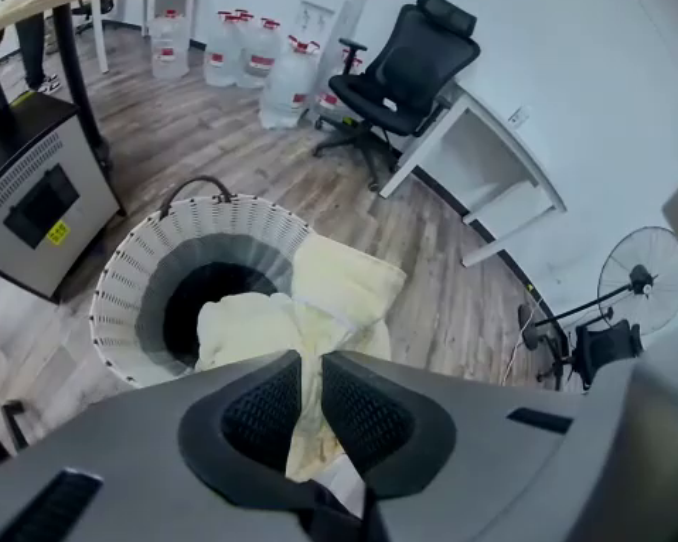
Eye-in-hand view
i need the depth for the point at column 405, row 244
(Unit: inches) approximately 48.4 in
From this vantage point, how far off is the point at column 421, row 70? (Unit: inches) approximately 37.8 in
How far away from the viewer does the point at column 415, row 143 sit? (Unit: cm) approximately 133.2 cm
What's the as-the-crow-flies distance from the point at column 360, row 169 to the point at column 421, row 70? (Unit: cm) approximately 76.7 cm
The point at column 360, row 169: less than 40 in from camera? no
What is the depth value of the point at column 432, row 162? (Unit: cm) approximately 148.8 cm
